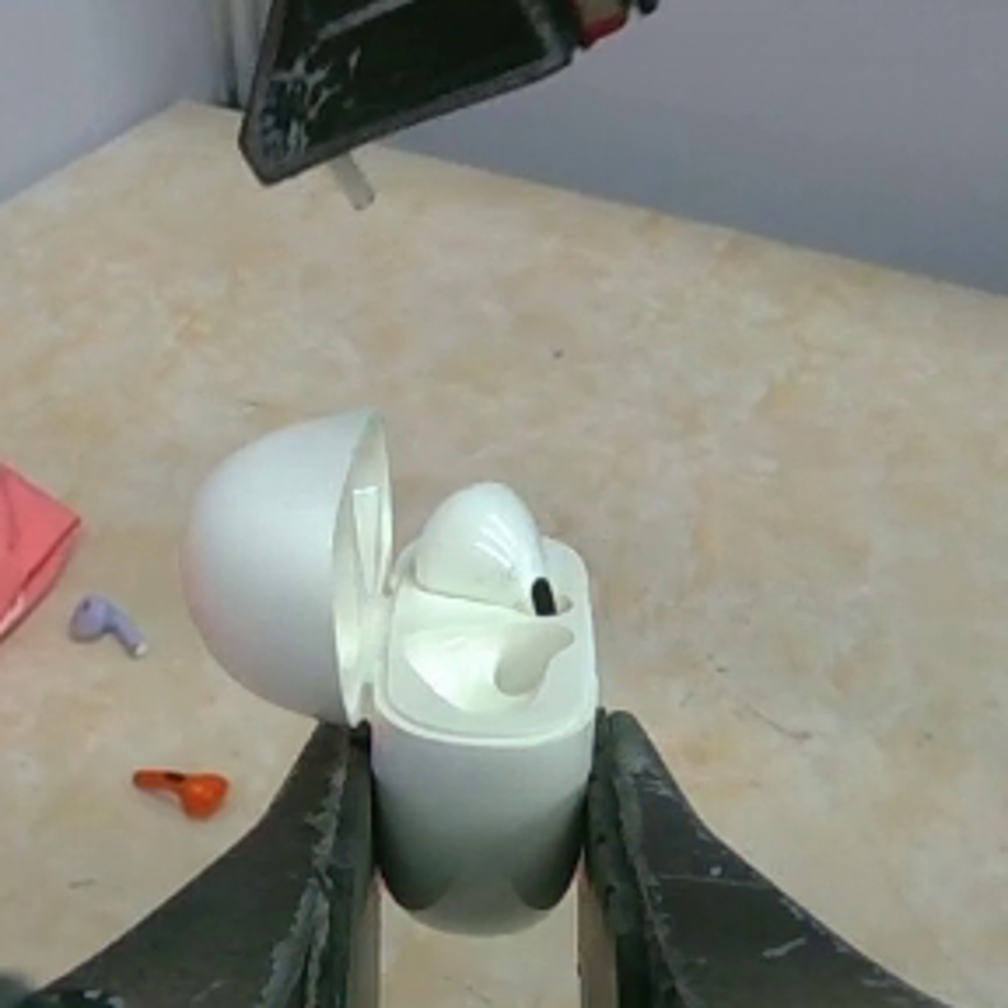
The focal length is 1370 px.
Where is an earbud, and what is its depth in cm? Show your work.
Location: (477, 551)
Opposite edges: (425, 531), (542, 554)
Size in pixels = sqrt((542 - 425)^2 + (554 - 531)^2) = 119 px
Actual size ≈ 1.2 cm
Distance from the camera = focal length * actual size / size in pixels = 1370 * 1.2 / 119 = 13.8 cm
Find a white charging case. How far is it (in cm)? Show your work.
Location: (470, 691)
Opposite edges: (270, 435), (576, 848)
Size in pixels = sqrt((576 - 270)^2 + (848 - 435)^2) = 514 px
Actual size ≈ 4.6 cm
Distance from the camera = focal length * actual size / size in pixels = 1370 * 4.6 / 514 = 12.3 cm
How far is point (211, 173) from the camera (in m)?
0.809
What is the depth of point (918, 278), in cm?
72.9
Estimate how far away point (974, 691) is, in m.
0.497
